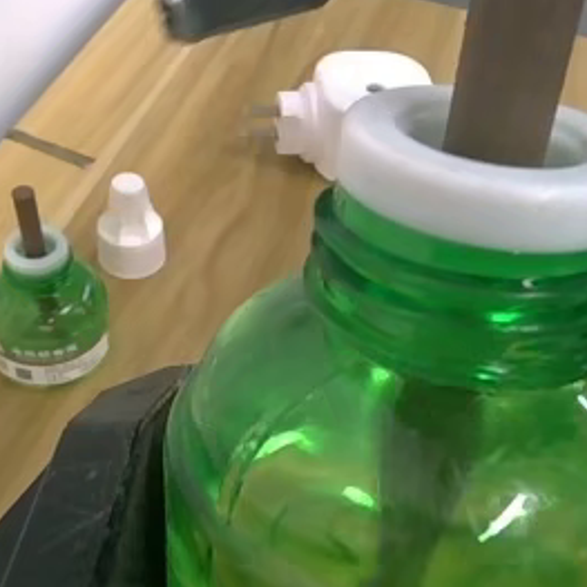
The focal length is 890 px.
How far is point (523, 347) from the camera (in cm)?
6.3
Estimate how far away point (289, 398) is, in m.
0.07
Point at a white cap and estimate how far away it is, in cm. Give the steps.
Pixel: (132, 228)
Endpoints: (97, 225), (161, 225)
Size in pixels = 161 − 97 = 64 px
Real size ≈ 2.8 cm
Depth = focal length × real size / size in pixels = 890 × 2.8 / 64 = 38.9 cm
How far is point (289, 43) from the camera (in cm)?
51.5
